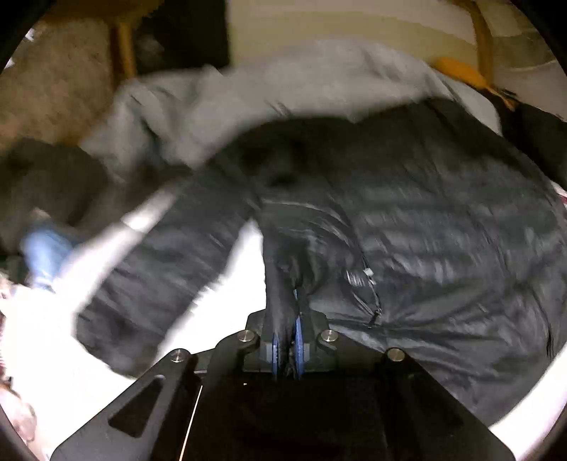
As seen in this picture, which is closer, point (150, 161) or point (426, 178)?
point (426, 178)

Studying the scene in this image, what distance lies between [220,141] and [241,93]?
17.9 cm

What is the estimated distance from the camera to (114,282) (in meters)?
0.179

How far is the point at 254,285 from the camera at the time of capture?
7.69 inches

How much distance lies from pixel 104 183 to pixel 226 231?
35.6cm

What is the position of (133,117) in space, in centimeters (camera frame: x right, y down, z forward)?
(-38.2, -30.6, 40.2)

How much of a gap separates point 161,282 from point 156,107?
510 mm

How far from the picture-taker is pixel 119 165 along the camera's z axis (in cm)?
42.6

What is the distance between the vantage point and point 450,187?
10.18 inches

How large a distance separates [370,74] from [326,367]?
0.752 meters

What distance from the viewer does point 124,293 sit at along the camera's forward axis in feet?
0.564

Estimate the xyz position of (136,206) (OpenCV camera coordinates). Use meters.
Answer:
(-0.278, -0.057, 0.349)

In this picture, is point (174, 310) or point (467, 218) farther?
point (467, 218)

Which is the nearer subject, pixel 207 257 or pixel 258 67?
pixel 207 257

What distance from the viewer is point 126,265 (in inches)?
7.73

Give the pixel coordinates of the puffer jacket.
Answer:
(425, 231)

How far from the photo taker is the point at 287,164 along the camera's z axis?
33.6 centimetres

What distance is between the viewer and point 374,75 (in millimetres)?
506
